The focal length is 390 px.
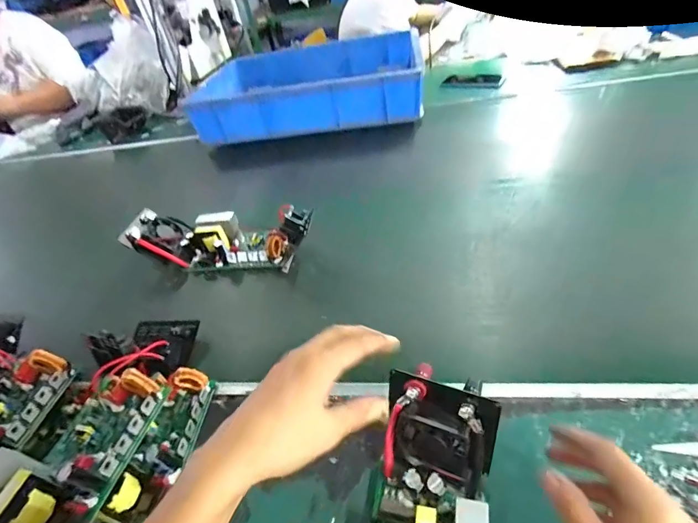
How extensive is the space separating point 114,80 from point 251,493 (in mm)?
1371

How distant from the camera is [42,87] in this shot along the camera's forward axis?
1452mm

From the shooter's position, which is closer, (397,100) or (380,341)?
(380,341)

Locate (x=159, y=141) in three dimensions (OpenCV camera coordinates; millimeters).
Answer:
(-615, -387, 1269)

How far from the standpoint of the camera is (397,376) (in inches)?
14.46

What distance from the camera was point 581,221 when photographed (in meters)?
1.768

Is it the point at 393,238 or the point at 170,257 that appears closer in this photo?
the point at 170,257

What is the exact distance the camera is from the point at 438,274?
5.792ft

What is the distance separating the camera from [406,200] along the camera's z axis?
5.347 feet

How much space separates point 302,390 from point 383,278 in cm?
142.7

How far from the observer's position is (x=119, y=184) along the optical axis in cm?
134.8

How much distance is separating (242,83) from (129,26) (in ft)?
1.492

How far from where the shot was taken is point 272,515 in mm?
370

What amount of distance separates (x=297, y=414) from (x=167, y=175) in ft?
4.460

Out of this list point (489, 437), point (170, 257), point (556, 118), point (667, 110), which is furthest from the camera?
point (556, 118)

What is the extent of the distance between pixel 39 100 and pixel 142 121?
609 millimetres

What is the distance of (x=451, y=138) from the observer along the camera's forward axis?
1.512 metres

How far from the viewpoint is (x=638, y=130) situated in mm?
1530

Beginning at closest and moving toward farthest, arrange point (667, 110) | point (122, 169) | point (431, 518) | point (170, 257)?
point (431, 518)
point (170, 257)
point (122, 169)
point (667, 110)

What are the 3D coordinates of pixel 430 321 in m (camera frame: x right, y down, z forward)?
(0.375, 0.277, 1.814)

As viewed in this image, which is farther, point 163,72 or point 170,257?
point 163,72

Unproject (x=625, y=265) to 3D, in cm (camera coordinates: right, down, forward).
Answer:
(116.2, 1.7, 164.7)

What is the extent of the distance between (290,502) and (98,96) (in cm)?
146.7
